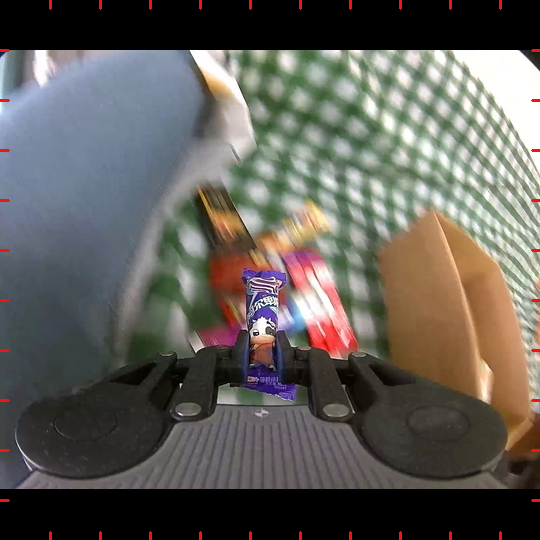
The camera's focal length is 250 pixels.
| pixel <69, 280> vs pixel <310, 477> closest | pixel <310, 477> |
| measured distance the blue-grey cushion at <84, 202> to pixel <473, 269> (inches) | 23.3 |
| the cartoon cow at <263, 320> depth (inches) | 5.5 |
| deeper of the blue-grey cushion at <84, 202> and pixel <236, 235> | pixel <236, 235> |
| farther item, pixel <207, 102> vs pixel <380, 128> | pixel <380, 128> |
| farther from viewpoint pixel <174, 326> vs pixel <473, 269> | pixel <473, 269> |
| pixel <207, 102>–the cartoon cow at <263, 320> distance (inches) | 12.1 |
